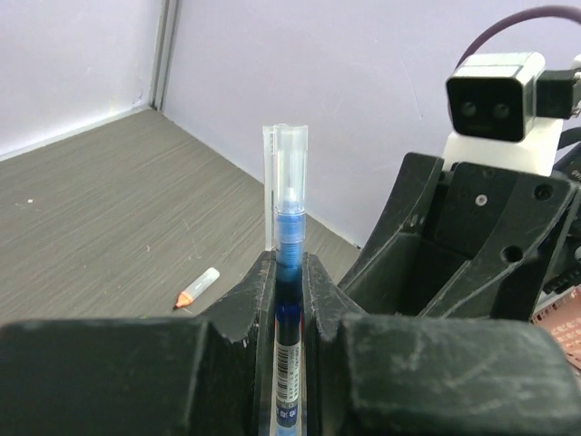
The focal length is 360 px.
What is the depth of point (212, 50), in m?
0.805
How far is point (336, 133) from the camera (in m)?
0.777
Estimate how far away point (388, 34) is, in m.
0.639
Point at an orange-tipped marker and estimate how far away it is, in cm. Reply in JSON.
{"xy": [188, 295], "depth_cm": 57.4}
